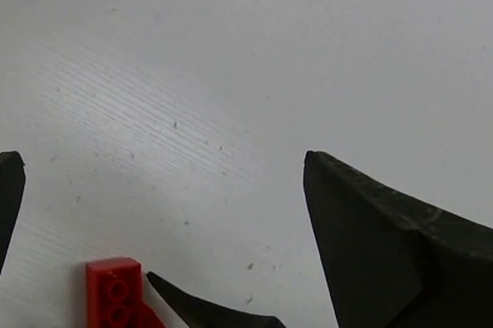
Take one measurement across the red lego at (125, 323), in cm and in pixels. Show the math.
Actual size ≈ 5.1 cm
Endpoints: (87, 325), (161, 322)
Size in the image = √((161 - 87)² + (325 - 322)²) = 74 px
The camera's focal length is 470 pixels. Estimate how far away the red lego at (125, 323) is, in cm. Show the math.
Distance from the camera = focal length · actual size / size in the image = 470 · 5.1 / 74 = 32.4 cm
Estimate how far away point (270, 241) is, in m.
0.387
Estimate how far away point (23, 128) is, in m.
0.298
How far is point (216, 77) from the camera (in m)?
0.370
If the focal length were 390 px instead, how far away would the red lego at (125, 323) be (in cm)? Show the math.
Distance from the camera = focal length · actual size / size in the image = 390 · 5.1 / 74 = 26.9 cm
